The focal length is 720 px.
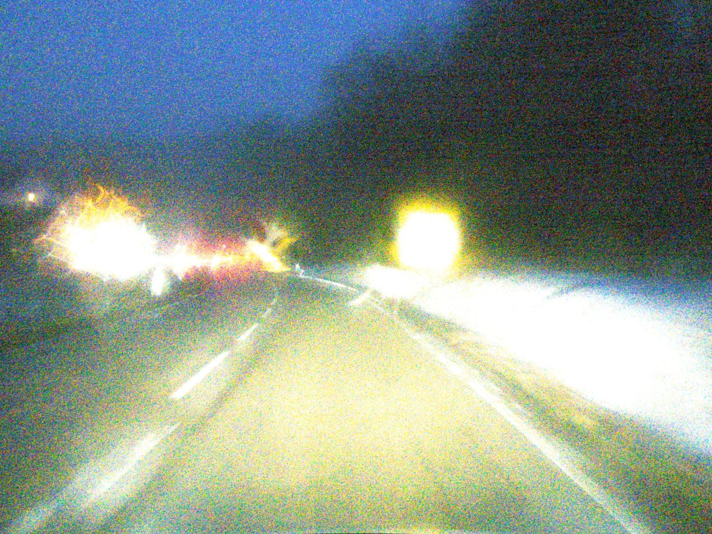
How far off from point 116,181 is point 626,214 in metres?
50.3

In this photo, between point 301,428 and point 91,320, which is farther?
point 91,320

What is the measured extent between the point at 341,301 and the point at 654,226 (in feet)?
41.8

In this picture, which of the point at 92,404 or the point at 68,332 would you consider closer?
the point at 92,404

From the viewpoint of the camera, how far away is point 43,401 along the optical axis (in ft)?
25.6

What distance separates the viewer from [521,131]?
1001 inches

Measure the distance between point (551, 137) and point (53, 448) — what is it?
64.3ft

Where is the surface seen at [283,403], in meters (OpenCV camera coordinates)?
(-0.80, 1.43, 7.93)

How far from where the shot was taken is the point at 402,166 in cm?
2703

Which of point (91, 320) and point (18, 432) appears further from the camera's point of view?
point (91, 320)

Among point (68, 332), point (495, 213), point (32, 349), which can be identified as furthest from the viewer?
point (495, 213)

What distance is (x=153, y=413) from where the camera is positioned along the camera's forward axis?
7.28 meters

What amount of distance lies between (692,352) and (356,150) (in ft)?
65.2

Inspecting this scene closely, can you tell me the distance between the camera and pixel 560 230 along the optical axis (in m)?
24.1

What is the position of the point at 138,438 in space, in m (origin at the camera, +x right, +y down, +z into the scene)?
(-1.87, 1.40, 6.18)

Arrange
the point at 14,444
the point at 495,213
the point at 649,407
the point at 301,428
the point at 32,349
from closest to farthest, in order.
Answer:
the point at 14,444, the point at 301,428, the point at 649,407, the point at 32,349, the point at 495,213

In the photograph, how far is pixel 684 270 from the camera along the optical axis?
1403 cm

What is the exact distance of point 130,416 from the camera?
716 cm

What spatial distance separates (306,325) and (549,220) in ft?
35.7

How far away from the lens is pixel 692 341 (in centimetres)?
854

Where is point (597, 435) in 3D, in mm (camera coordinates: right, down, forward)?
(2004, 1336, 5976)

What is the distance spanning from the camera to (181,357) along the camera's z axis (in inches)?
453

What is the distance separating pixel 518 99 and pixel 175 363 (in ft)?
55.6
